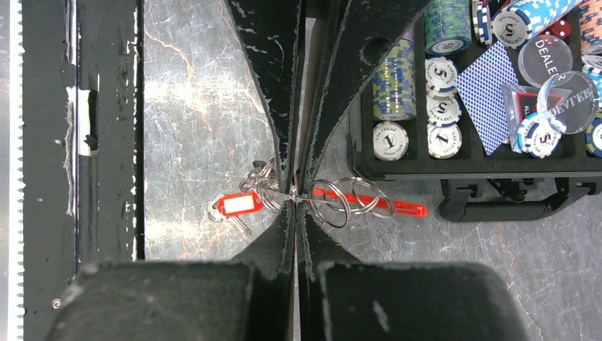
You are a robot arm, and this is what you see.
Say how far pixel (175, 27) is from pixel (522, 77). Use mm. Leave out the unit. 354
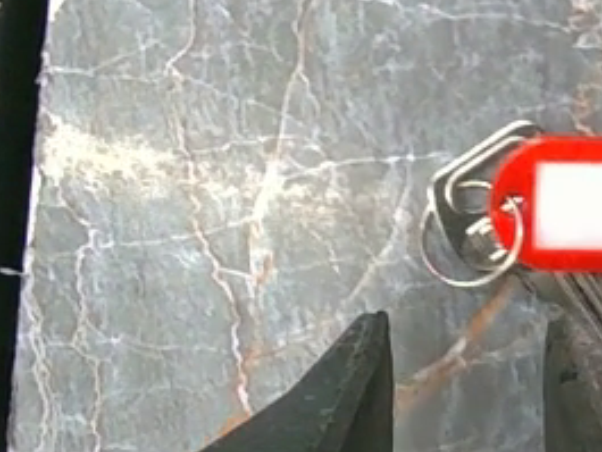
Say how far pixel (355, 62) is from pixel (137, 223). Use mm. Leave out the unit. 47
